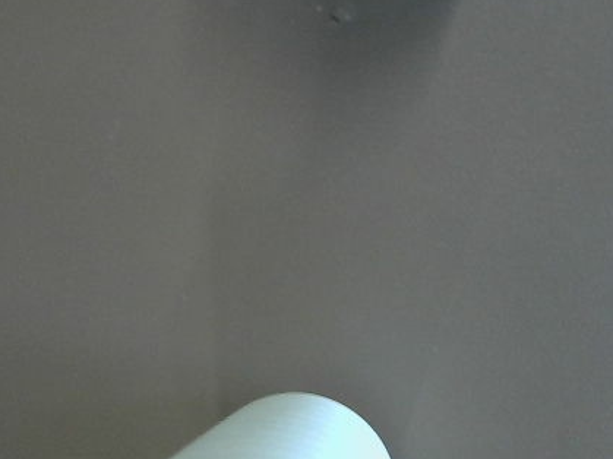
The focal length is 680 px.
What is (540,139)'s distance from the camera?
0.195 metres

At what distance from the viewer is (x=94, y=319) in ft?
0.735

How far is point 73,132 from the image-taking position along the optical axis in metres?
0.220

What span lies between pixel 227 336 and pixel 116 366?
0.038 m

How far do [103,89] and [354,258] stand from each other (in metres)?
0.095

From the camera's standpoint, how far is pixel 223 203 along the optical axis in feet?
0.700

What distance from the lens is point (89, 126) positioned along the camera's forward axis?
0.219 m

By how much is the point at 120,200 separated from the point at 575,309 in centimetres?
14.4

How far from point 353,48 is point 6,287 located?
13.6 cm

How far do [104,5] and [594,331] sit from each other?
0.180 metres

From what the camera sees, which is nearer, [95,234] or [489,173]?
[489,173]

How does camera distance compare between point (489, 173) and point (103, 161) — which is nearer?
point (489, 173)

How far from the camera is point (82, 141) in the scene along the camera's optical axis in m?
0.219

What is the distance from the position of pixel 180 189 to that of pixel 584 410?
0.141 meters

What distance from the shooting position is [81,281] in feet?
0.733

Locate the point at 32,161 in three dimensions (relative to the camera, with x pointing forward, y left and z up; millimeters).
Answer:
(223, 88, 22)

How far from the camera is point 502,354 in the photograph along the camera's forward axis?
0.202 metres

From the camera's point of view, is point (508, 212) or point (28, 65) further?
point (28, 65)

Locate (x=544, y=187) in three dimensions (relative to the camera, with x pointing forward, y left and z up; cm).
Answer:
(19.6, -7.1, 1.2)

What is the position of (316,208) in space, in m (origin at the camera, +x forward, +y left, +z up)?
(0.208, -0.003, 0.007)

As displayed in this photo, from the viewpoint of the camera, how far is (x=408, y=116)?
20.1 cm
